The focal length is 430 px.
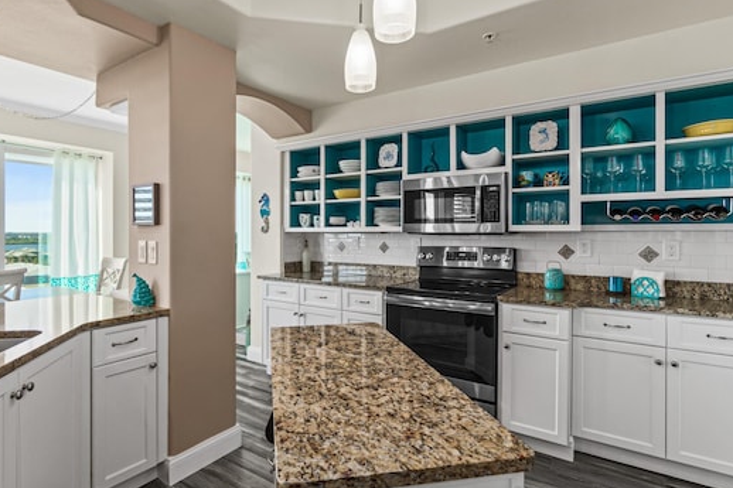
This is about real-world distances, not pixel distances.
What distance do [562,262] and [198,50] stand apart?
2826 mm

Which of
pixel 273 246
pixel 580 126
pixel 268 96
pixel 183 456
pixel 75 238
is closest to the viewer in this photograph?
pixel 183 456

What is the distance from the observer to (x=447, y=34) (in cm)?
261

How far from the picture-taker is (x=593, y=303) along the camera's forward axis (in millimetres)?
2603

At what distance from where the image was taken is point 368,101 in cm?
381

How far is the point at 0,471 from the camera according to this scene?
1345mm

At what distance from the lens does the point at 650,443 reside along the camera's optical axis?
2465 mm

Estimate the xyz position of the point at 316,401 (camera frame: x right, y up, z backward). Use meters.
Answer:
(-0.13, -0.39, -1.08)

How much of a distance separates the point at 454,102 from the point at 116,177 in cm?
491

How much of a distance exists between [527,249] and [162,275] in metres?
2.57

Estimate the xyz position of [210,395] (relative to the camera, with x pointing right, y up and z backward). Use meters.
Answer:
(-0.95, -0.92, -2.56)

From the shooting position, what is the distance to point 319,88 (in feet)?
11.5

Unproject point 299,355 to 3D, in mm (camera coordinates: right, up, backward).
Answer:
(-233, -382, -1463)

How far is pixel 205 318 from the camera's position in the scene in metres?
2.54

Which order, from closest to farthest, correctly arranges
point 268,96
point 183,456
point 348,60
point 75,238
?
point 348,60 < point 183,456 < point 268,96 < point 75,238

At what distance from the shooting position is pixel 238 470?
246 cm

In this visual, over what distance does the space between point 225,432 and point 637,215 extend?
9.68ft

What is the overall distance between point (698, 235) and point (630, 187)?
476mm

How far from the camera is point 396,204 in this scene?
3913mm

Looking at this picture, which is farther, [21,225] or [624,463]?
[21,225]

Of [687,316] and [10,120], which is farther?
[10,120]

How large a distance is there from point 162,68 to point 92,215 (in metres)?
4.21

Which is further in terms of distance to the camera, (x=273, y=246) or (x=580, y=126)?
(x=273, y=246)
